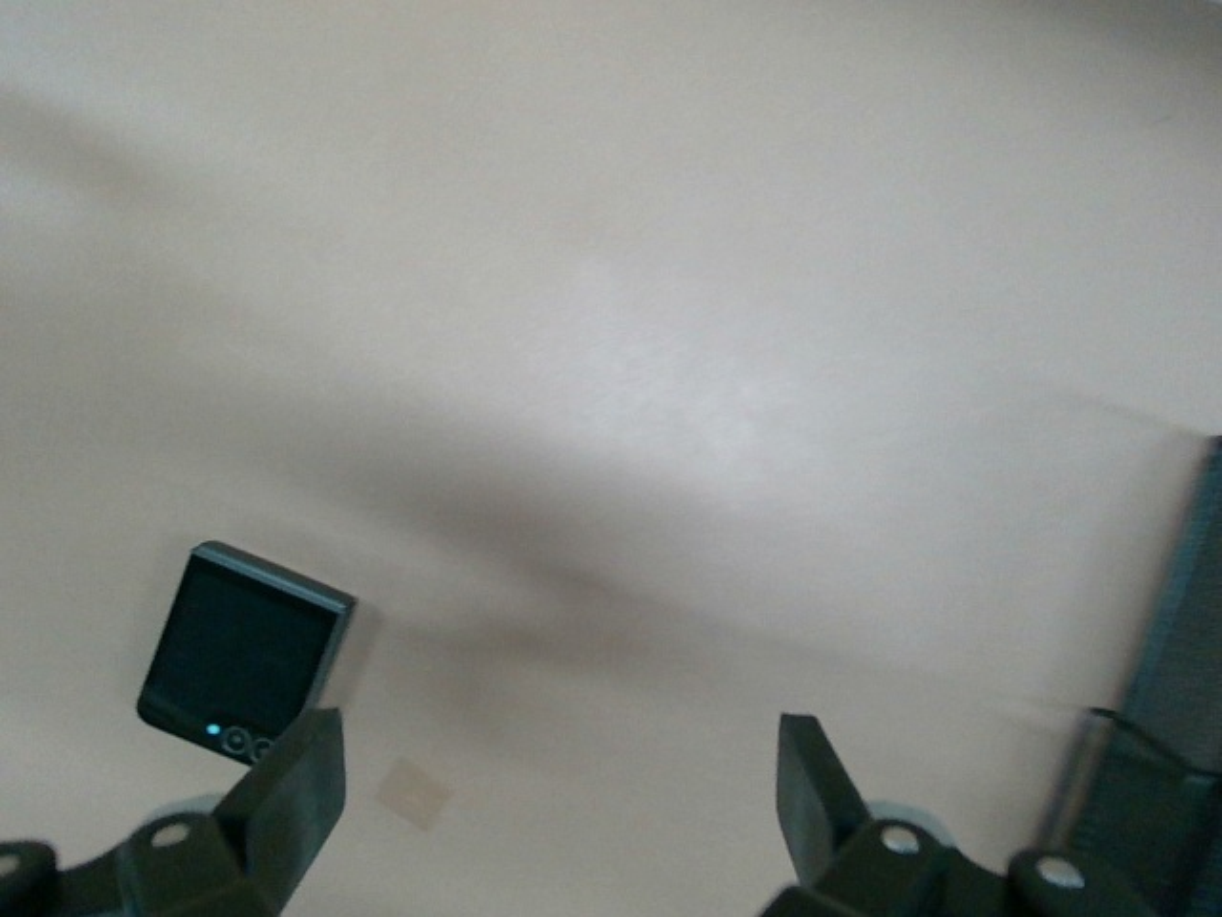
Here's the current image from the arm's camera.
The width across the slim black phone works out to 3 in.
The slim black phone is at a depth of 13 in.
